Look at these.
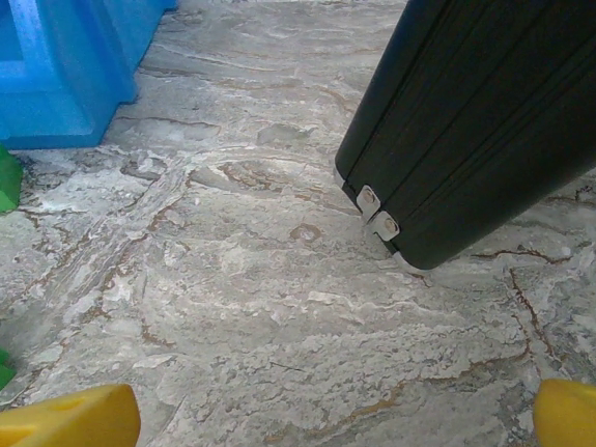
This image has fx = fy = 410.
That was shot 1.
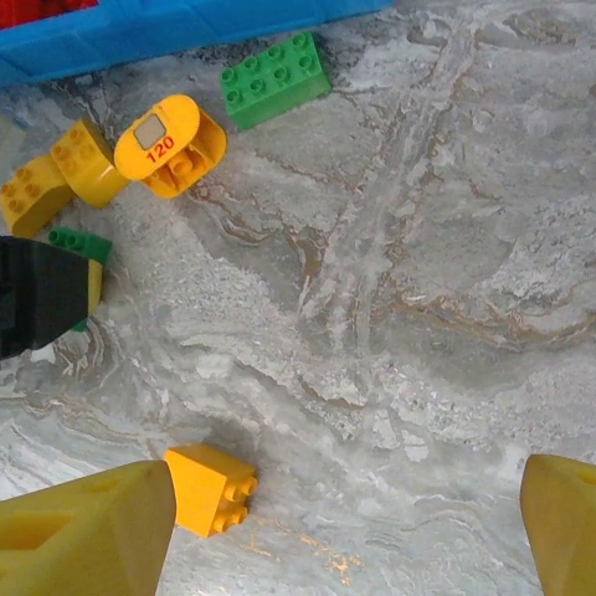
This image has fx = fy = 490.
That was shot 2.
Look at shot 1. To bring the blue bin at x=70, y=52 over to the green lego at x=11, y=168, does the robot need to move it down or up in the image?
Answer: down
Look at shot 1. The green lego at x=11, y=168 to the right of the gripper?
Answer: nope
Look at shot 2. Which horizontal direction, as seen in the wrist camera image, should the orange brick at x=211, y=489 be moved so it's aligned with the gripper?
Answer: right
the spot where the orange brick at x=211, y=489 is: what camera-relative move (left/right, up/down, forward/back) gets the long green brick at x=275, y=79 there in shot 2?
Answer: left by 25 millimetres, then down by 223 millimetres, then back by 46 millimetres
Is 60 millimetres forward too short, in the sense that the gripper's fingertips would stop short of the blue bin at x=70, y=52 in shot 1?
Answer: yep
